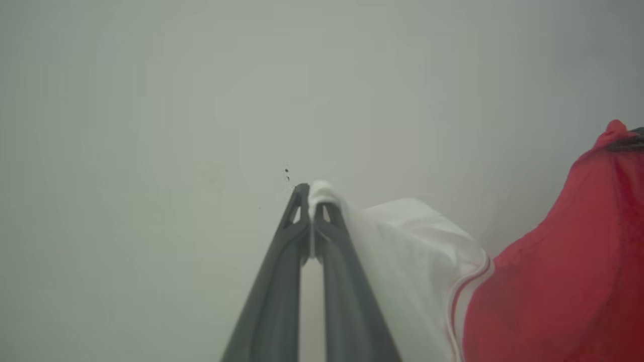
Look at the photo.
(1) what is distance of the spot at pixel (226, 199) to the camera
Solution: approx. 43.9 cm
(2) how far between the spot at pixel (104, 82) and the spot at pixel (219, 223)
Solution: approx. 28.9 cm
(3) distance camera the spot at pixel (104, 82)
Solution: approx. 37.4 cm
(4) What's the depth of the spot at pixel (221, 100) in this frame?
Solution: approx. 40.5 cm
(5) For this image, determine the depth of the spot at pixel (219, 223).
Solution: approx. 43.7 cm
